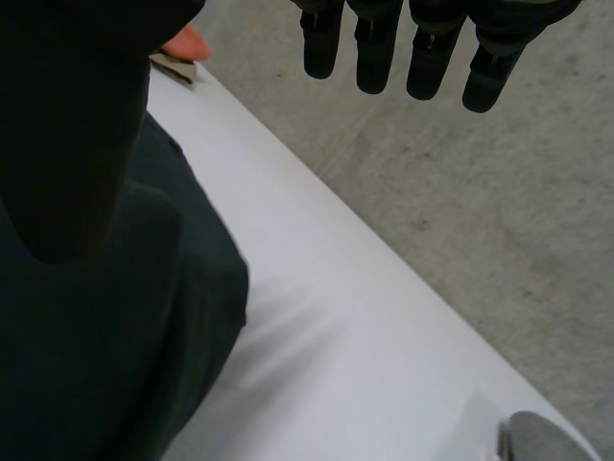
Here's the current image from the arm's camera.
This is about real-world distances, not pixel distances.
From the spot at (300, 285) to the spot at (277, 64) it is 55.6cm.
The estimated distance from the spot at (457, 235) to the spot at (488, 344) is 19.2cm.
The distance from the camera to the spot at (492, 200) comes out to 62.1cm.
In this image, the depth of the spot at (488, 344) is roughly 64.0cm.
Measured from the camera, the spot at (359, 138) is 71.9cm away.
